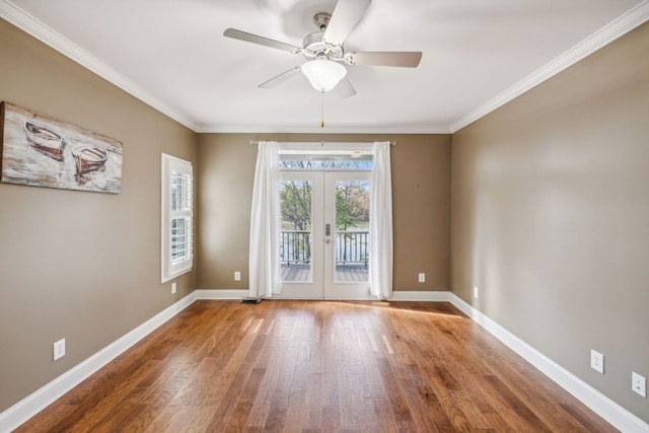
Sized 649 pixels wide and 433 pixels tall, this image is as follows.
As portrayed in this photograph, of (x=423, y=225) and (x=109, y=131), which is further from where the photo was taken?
(x=423, y=225)

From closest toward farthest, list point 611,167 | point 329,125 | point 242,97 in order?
point 611,167, point 242,97, point 329,125

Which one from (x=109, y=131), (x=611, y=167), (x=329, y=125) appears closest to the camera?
(x=611, y=167)

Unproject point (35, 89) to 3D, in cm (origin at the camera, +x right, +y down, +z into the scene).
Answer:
(-193, -85, 202)

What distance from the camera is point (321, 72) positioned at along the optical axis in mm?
1932

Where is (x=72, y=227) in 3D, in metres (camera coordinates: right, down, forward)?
(-1.93, 0.09, 2.32)

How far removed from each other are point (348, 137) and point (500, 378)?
3448mm

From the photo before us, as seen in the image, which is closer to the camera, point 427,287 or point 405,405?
point 405,405

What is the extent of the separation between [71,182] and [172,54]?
4.10ft

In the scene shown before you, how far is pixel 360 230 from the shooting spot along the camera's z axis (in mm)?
4645

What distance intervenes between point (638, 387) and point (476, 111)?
298 centimetres

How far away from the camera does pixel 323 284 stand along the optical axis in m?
4.66

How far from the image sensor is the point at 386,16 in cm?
190

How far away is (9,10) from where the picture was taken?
181cm

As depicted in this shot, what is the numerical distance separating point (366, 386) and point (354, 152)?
127 inches

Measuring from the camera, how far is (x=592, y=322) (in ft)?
7.06

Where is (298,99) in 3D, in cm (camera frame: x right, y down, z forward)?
(-29, -130, 336)

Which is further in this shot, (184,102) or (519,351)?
(184,102)

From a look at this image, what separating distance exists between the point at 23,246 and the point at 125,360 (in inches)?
53.5

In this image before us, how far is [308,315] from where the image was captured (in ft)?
12.9

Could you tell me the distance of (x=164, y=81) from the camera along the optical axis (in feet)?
9.52

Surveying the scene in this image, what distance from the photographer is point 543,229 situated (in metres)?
2.64

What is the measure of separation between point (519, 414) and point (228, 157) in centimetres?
434
